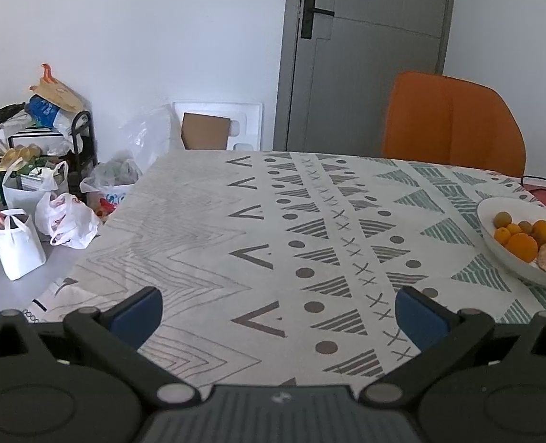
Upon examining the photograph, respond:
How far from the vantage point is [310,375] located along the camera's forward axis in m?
0.249

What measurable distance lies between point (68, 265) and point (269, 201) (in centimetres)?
127.1

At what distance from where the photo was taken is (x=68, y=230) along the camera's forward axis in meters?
1.351

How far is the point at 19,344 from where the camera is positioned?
7.3 centimetres

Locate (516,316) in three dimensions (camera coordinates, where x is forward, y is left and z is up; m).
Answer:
(0.301, -0.253, -0.103)

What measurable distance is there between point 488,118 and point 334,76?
3.218ft

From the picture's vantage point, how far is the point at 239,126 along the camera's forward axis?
1767mm

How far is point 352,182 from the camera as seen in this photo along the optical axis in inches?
21.14

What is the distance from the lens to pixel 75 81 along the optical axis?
1581mm

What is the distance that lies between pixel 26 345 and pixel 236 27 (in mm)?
1758

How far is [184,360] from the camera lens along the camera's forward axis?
0.826 feet

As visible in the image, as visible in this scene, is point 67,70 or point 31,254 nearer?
point 31,254

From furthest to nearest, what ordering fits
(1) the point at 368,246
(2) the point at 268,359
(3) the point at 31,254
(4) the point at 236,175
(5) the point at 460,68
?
(5) the point at 460,68
(3) the point at 31,254
(4) the point at 236,175
(1) the point at 368,246
(2) the point at 268,359

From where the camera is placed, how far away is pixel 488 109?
853 millimetres

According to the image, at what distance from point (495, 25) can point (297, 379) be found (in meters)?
1.654

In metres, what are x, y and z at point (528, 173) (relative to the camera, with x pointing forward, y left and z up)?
(1.098, -0.971, 0.172)

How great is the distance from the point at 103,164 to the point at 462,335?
180.8 cm

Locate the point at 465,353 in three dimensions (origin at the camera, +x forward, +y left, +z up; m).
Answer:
(0.070, -0.044, -0.031)

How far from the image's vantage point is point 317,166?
587 mm

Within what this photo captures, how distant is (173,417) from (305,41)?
178.4 cm

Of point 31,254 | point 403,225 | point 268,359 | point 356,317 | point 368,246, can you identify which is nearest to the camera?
point 268,359

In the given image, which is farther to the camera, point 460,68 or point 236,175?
point 460,68

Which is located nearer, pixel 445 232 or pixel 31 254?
pixel 445 232
